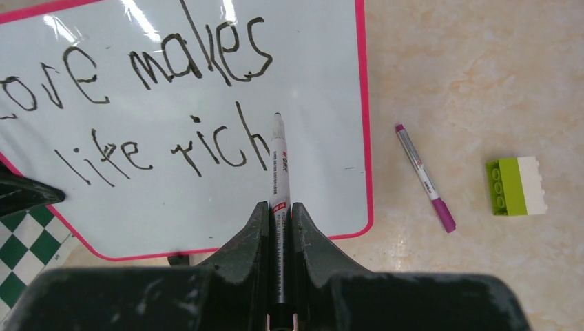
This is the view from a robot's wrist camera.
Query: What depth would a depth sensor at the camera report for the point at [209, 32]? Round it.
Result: 21 centimetres
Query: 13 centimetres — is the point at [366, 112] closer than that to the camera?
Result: no
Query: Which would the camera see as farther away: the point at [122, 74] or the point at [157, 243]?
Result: the point at [157, 243]
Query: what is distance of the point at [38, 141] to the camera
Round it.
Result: 27 centimetres
